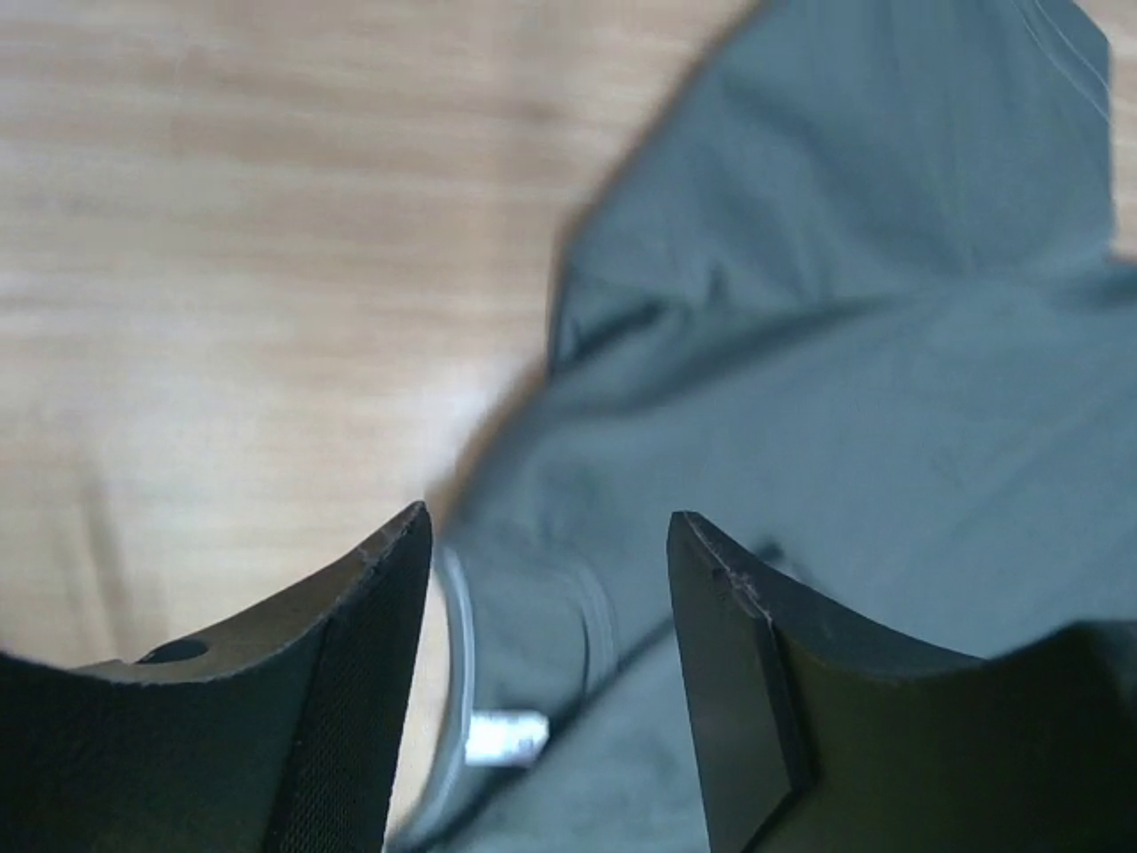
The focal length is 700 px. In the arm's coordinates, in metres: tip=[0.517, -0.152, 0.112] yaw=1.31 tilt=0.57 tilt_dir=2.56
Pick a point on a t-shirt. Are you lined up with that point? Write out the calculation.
T-shirt: at (853, 356)
Going straight down, the gripper lands at: (502, 394)
Offset right in the image ≈ 0.128 m
Offset up in the image ≈ 0.008 m
Image right, in the arm's axes = (cos(yaw), sin(yaw)) = (cos(1.31), sin(1.31)) = (0.258, 0.966)
Image up, in the arm's axes = (-sin(yaw), cos(yaw)) = (-0.966, 0.258)
Move = offset right × image right + offset up × image up = 0.128 × (0.258, 0.966) + 0.008 × (-0.966, 0.258) = (0.025, 0.126) m
Target = tip + move = (0.517, -0.152) + (0.025, 0.126) = (0.542, -0.026) m
Length of the move = √(0.025² + 0.126²) = 0.128 m
Lined up (within 0.02 m)? 0.128 ≥ 0.02, so no
